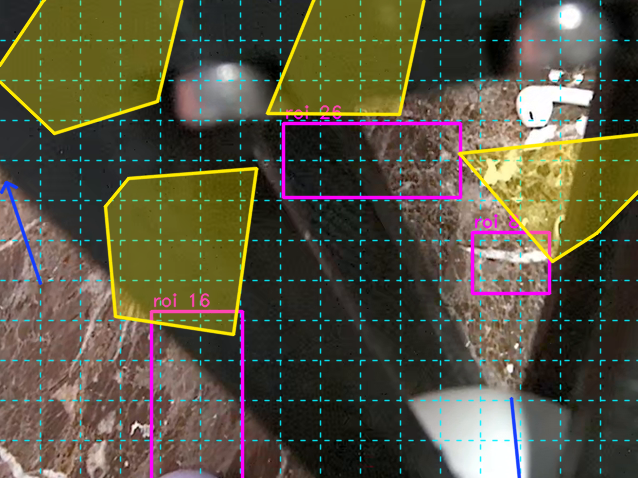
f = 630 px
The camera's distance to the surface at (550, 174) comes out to 9.9 in.
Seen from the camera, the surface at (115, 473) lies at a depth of 12.6 in.
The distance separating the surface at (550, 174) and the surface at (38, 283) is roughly 10.7 in.
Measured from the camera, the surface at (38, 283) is 15.0 in away.
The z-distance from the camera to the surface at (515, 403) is 2.9 in.
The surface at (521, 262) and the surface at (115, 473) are 8.0 in apart.
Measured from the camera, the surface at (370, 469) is 2.3 in away.
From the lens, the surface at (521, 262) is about 9.8 in away.
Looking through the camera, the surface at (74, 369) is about 13.8 in away.
